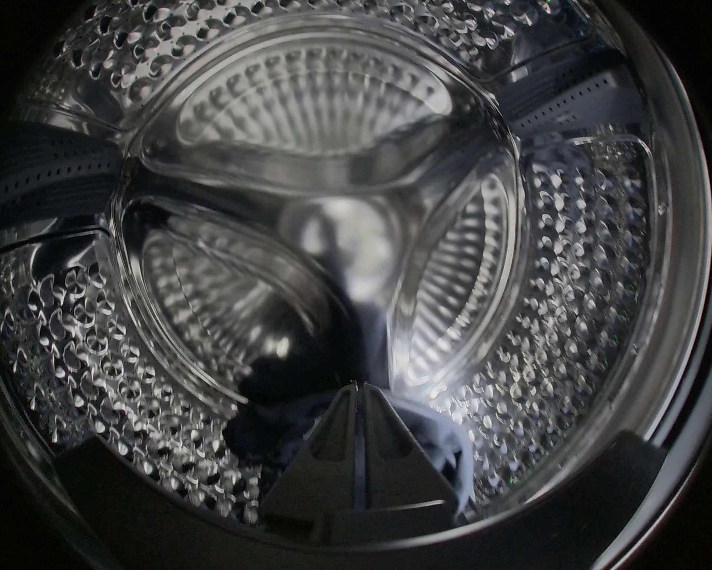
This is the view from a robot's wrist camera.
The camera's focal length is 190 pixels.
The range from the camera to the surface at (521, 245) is 0.22 m.
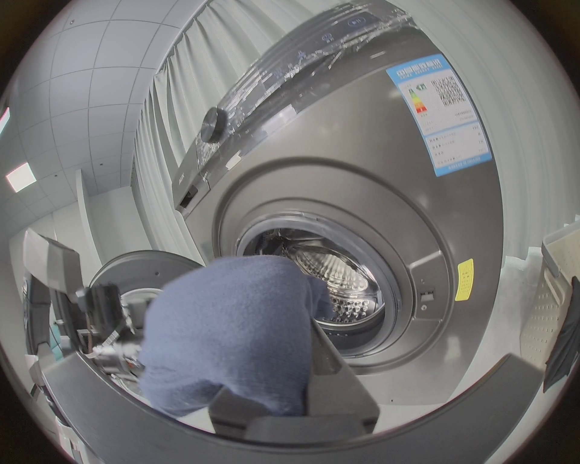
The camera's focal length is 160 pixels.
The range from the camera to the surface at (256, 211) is 0.25 m.
